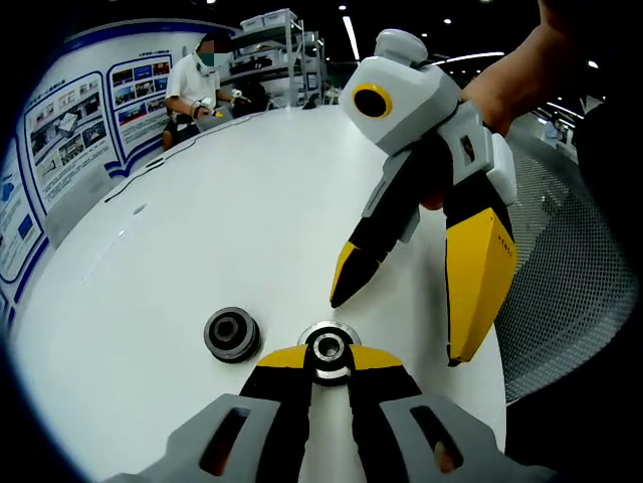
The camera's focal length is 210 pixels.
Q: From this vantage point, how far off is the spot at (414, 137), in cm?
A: Looks like 12.3 centimeters.
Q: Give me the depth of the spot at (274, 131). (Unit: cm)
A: Close to 69.4 centimeters.
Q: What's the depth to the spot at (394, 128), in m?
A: It's roughly 0.124 meters from the lens.
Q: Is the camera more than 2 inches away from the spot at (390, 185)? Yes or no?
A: yes
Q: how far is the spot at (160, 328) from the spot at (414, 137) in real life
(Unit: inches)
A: Somewhere around 10.6 inches.
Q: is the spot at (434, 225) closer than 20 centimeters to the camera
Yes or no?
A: no
